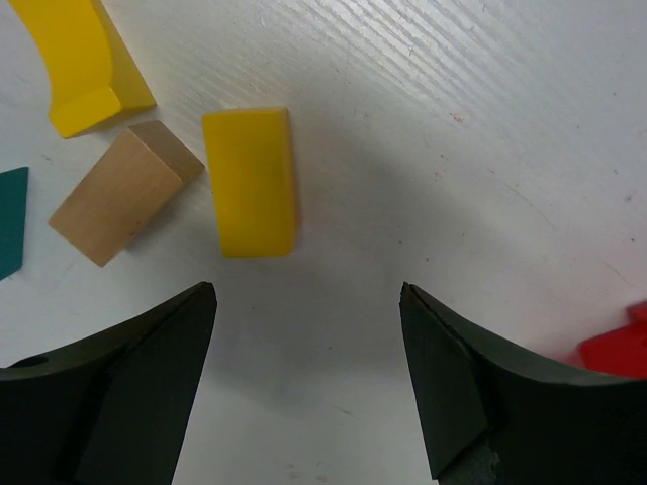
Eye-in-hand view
In this image, the yellow block at pixel 248,140 sits on the gripper's left.
The side offset from the fingertips to the teal triangle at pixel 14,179 works out to 11 cm left.
The approach-axis offset between the TCP and the tan block at pixel 147,166 is 2 cm.
The tan block at pixel 147,166 is positioned to the gripper's left.
Along where the gripper points, the separation between its tips and the teal triangle is 3 cm.
